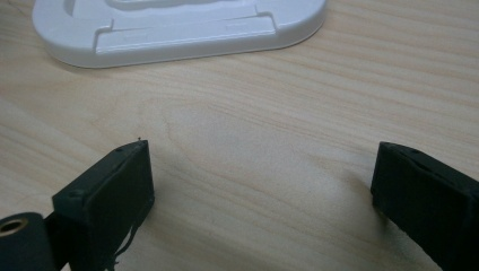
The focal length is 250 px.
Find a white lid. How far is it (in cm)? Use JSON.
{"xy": [98, 33], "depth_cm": 12.8}
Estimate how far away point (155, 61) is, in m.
0.131
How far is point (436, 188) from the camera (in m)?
0.062
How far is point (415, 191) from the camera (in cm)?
6.9
